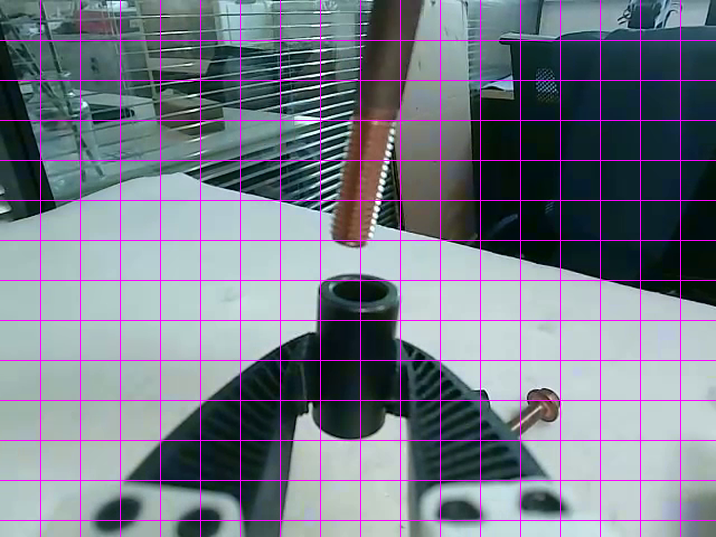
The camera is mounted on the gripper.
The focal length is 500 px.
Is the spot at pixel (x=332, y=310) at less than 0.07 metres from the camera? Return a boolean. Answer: false
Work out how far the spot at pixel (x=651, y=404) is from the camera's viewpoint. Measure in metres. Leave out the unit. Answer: 0.326
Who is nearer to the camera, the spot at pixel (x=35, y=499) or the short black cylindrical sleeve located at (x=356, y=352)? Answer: short black cylindrical sleeve located at (x=356, y=352)
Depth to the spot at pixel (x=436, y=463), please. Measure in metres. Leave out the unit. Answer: 0.087
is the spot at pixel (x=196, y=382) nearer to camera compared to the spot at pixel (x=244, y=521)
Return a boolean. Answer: false
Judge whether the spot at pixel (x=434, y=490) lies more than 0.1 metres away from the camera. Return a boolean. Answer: false
